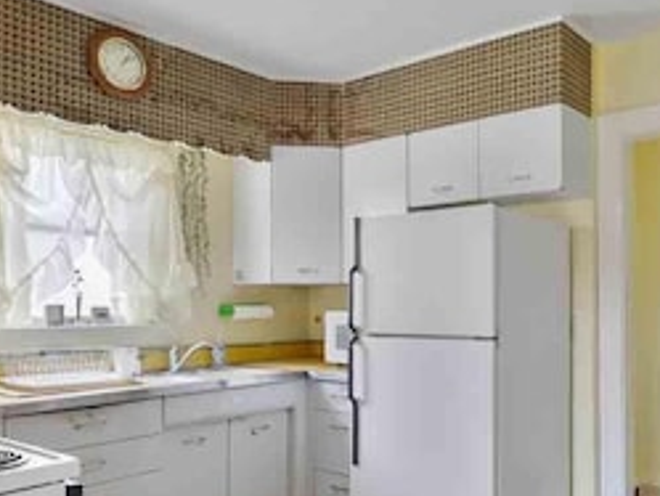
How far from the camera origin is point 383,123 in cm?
360

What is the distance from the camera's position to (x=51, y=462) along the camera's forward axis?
1366mm

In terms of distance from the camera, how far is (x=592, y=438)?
294cm

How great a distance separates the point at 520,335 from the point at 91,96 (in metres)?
2.10

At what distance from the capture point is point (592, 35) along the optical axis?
121 inches

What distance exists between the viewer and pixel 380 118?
3.61m

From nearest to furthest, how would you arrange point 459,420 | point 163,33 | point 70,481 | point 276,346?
point 70,481
point 459,420
point 163,33
point 276,346

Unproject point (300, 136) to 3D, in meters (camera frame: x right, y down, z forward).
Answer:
(-0.13, -0.61, 3.82)

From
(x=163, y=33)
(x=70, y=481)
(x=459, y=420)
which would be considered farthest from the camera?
(x=163, y=33)

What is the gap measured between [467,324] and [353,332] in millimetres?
562

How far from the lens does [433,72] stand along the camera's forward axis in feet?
11.1

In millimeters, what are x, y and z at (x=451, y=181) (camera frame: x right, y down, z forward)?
(624, -318, 3253)

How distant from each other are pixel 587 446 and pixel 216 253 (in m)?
2.16

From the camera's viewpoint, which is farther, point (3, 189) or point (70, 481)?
point (3, 189)

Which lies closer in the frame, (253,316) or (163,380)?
(163,380)

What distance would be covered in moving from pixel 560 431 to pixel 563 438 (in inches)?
2.1

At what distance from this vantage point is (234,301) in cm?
381

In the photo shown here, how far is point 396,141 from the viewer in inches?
138

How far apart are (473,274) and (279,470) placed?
1.44 m

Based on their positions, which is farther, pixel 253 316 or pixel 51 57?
pixel 253 316

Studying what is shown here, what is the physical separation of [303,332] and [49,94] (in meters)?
1.99

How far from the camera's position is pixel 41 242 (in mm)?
3136

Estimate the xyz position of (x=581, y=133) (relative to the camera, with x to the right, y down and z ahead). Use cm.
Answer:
(119, -52, 301)
